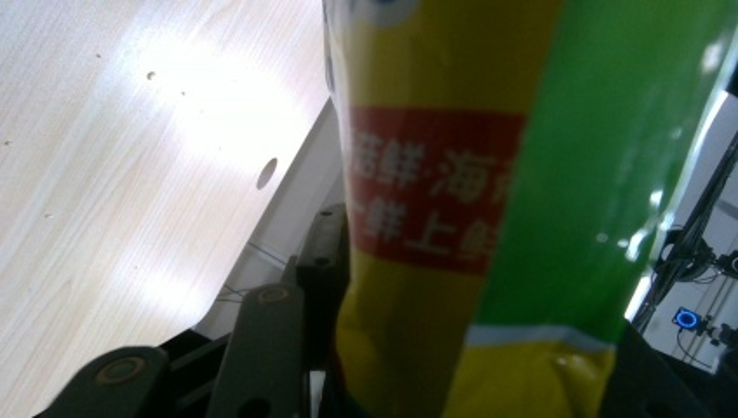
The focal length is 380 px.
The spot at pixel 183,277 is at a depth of 0.43 m.
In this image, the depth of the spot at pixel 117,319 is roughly 0.34 m.
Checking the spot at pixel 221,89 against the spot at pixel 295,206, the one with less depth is the spot at pixel 221,89.
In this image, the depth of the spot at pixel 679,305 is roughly 1.62 m.
